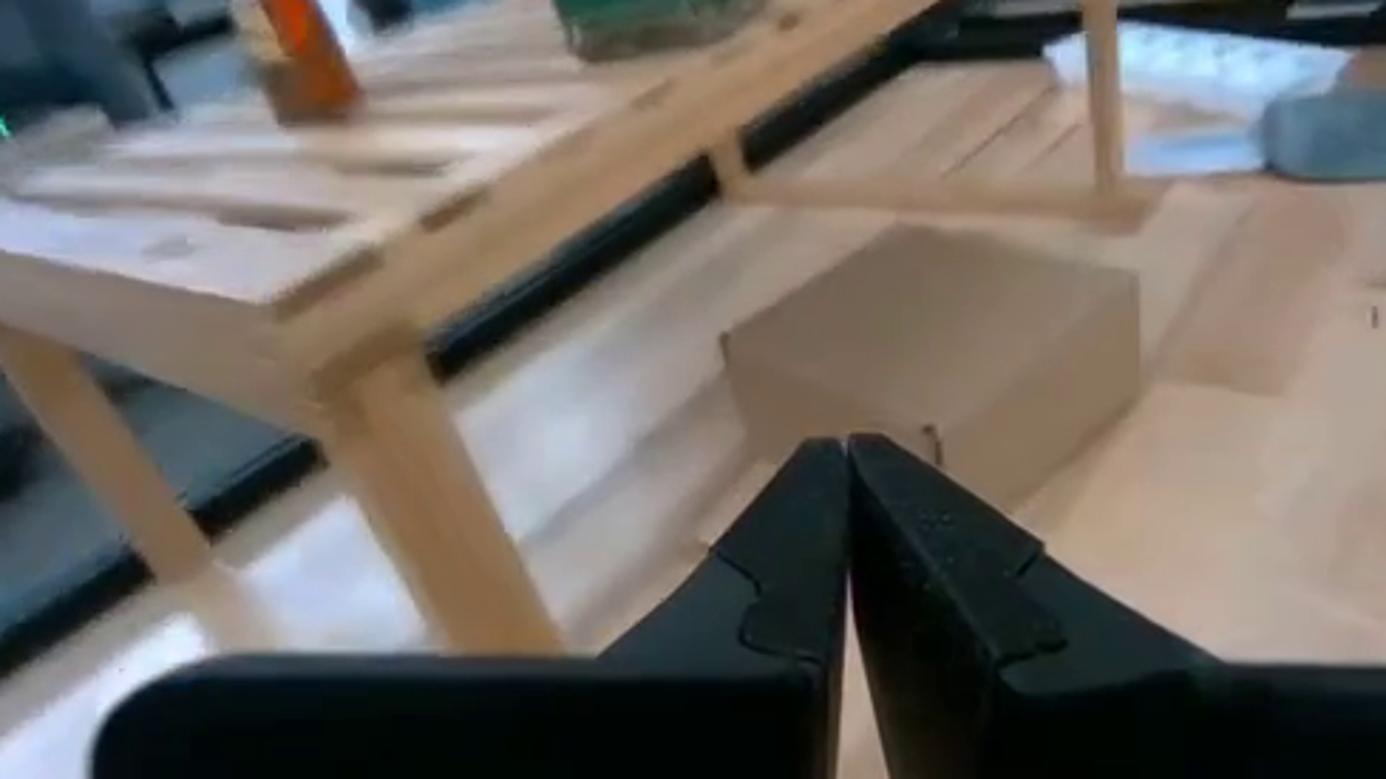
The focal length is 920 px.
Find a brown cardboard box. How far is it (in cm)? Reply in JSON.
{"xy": [953, 344], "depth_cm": 31.2}
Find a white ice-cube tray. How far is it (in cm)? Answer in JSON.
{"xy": [1214, 72], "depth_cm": 56.9}
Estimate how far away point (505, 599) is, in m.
0.190
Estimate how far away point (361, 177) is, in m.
0.199
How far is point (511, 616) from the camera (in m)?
0.192
